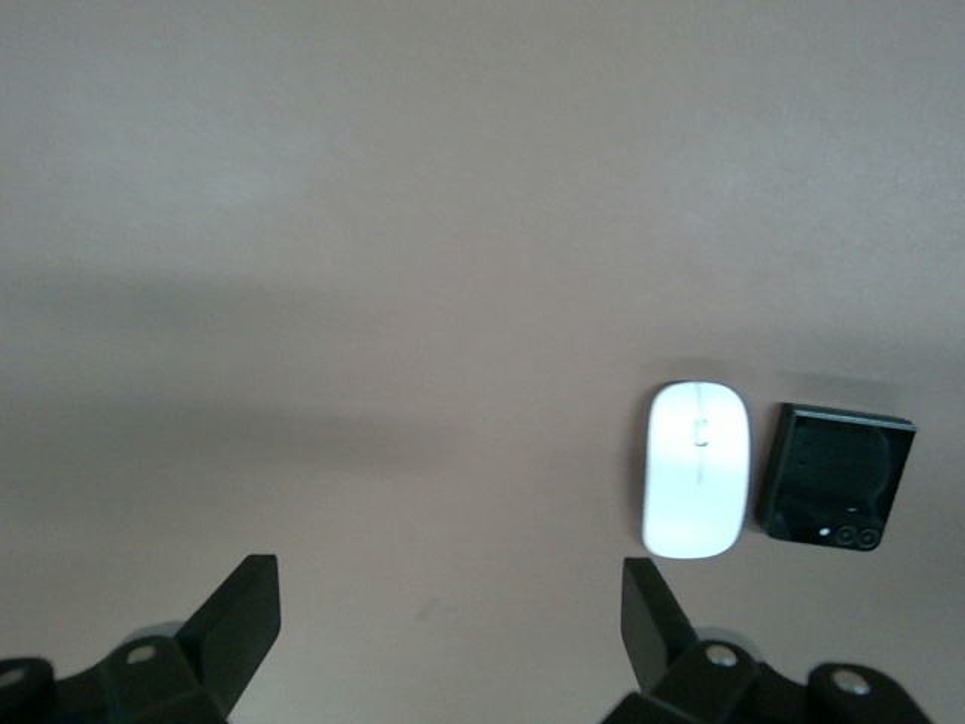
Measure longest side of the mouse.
around 10.7 centimeters
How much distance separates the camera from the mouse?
Roughly 33.3 centimeters.
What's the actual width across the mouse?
Close to 6.0 centimeters.
